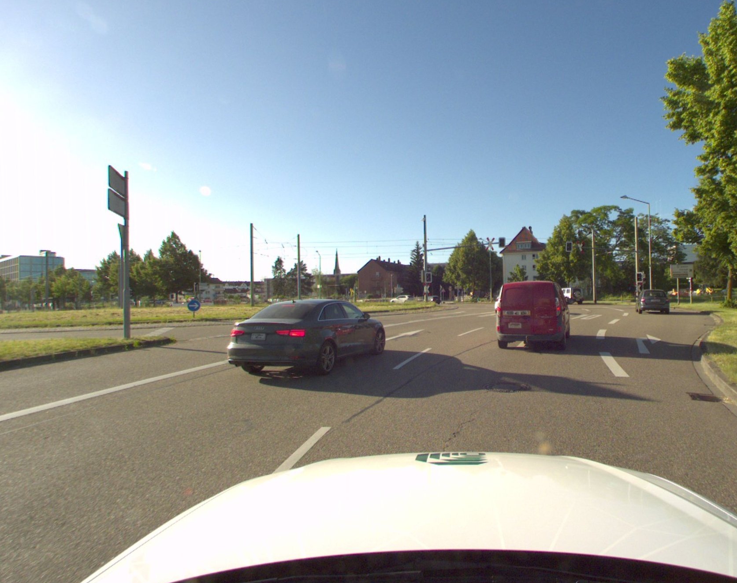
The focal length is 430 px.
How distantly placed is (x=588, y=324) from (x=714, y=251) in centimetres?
1909

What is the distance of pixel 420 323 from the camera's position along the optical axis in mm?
19281

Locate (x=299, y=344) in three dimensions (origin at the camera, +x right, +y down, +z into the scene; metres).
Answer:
(-1.05, 0.88, 7.45)

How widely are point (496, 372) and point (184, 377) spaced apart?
5812 millimetres

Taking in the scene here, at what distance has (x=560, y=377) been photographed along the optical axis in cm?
703

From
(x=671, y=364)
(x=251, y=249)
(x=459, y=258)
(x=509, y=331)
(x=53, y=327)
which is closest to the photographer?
(x=671, y=364)

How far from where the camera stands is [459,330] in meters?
15.7

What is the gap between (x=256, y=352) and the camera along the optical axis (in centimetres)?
724

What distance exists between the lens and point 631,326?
15.0 meters

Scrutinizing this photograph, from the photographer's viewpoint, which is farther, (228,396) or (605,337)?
(605,337)

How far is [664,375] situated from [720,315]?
15.7 metres

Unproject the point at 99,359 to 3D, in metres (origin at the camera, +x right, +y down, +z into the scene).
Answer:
(-6.06, 1.56, 11.31)

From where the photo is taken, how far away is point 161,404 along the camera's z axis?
21.5 ft

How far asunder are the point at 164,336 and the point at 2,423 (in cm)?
1130

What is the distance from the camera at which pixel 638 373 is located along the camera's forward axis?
7.06m

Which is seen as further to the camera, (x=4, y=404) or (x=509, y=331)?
(x=509, y=331)

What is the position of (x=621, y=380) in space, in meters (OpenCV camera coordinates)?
(4.33, 1.50, 6.63)

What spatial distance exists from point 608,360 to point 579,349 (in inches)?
66.3

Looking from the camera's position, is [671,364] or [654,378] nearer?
[654,378]

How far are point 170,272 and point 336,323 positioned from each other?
85686mm

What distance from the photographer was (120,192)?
14248mm

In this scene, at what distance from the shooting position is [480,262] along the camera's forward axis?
68.7 metres

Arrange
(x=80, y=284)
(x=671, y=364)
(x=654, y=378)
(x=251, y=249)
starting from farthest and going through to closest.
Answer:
1. (x=80, y=284)
2. (x=251, y=249)
3. (x=671, y=364)
4. (x=654, y=378)
